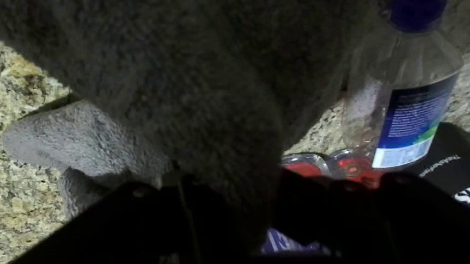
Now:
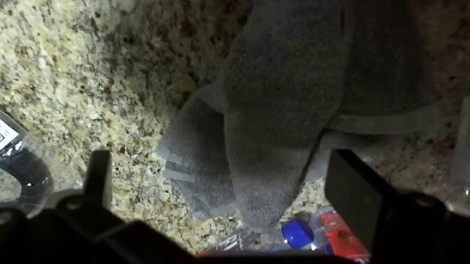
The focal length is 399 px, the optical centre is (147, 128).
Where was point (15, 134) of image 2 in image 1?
out of view
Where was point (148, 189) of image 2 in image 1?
[20, 183]
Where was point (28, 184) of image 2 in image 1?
out of view
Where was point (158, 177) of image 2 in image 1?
[28, 169]
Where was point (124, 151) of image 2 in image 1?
out of view
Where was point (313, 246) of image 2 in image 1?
hidden
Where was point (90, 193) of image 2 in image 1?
on the gripper
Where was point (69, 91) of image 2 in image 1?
out of view
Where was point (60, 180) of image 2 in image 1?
out of view
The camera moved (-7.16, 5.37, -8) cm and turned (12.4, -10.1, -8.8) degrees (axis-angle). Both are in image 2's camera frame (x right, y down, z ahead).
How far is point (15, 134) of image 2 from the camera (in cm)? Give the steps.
Match in image 1: out of view, so can't triangulate
Depth by eye ≈ 42.2 cm
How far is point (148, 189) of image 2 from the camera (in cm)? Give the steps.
Match in image 1: (20, 183)
Lens distortion: small
Corrected for the turn = (20, 183) rotated by (-12.4, 10.1, 8.8) degrees = (76, 255)
Parallax in x = 76 - 148 = -72 px
Pixels from centre = 76 - 147 = -71 px
Depth = (focal length * move right - pixels from centre * move ahead) / parallax = (399 * (-7.16) - (-71) * (-8)) / (-72) = (-2856.84 - 568) / (-72) = -3424.84 / (-72) = 47.6 cm
